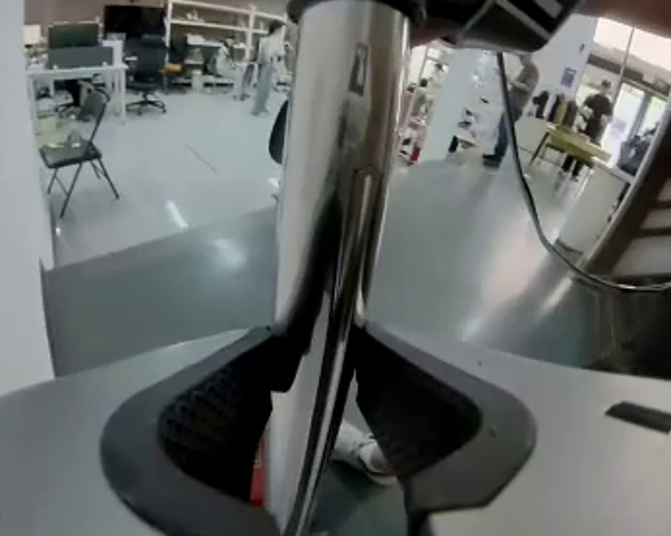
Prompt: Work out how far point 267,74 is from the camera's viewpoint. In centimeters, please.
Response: 378 cm

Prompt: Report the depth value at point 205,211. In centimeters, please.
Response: 207 cm

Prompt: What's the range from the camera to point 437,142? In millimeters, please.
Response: 3501 mm

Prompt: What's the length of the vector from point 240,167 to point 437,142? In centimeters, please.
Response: 255 cm

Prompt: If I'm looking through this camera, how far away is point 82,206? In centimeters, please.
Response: 169 cm

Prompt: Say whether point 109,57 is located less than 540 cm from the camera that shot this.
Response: yes

